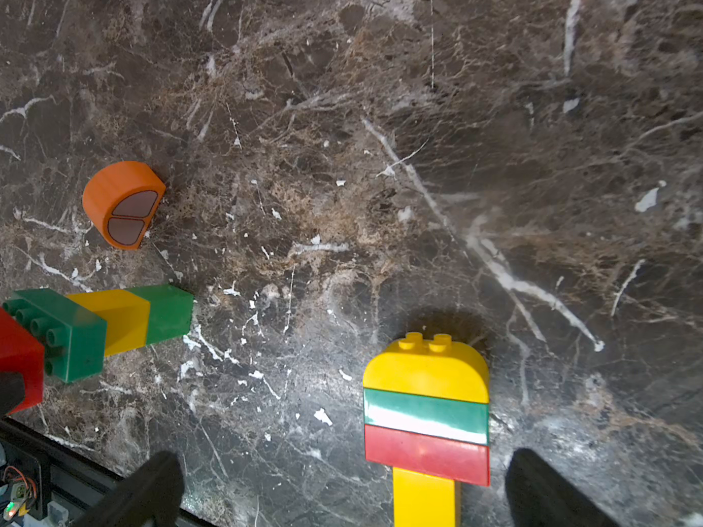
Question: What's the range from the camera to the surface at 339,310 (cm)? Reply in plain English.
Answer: The depth of the surface at 339,310 is 22.3 centimetres.

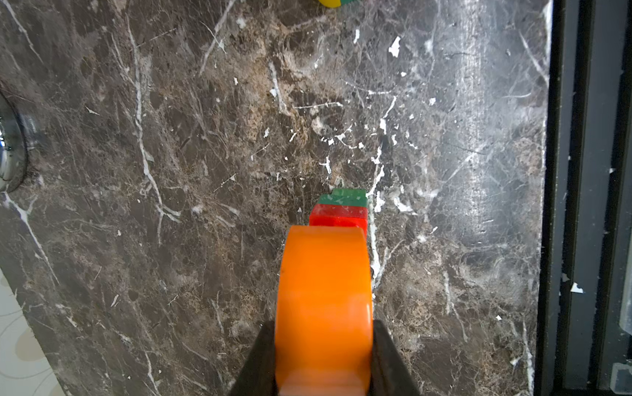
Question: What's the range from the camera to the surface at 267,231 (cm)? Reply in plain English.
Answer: The depth of the surface at 267,231 is 27.4 centimetres.

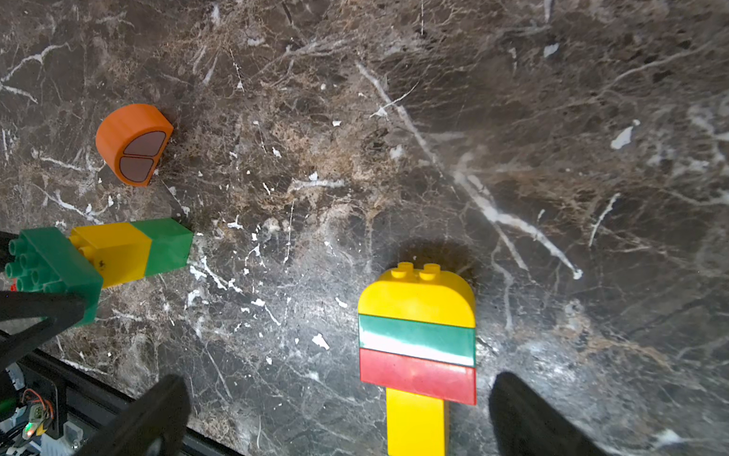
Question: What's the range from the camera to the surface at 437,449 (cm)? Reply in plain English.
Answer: The depth of the surface at 437,449 is 18.3 centimetres.

